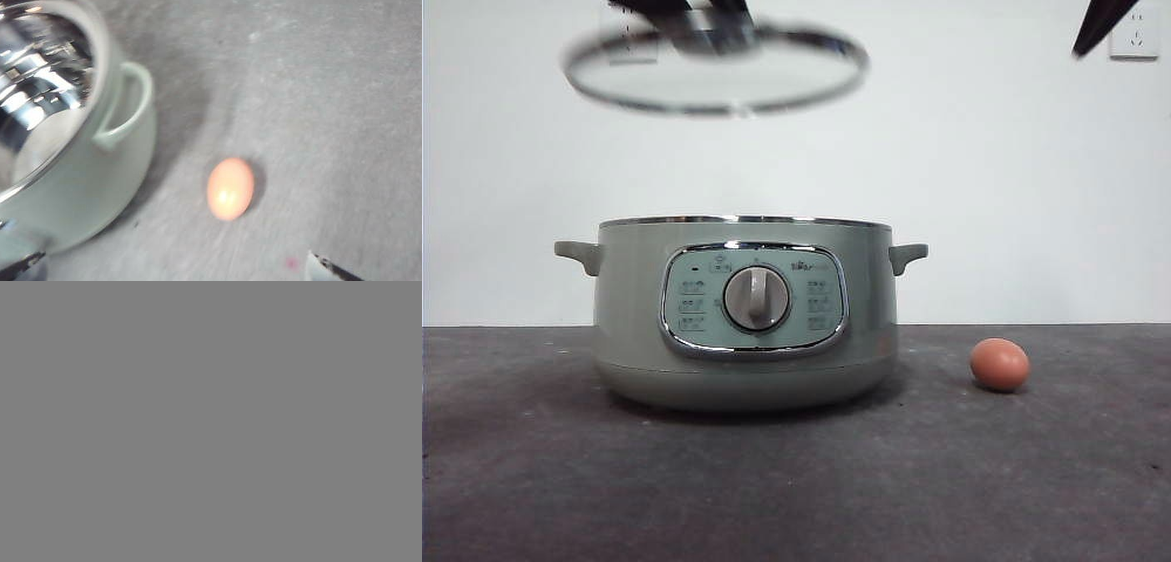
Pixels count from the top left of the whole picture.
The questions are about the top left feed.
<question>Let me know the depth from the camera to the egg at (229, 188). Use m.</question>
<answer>From the viewpoint of this photo, the egg at (229, 188) is 0.339 metres away.</answer>
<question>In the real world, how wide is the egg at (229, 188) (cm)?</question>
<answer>Measured across, the egg at (229, 188) comes to 4.3 centimetres.</answer>
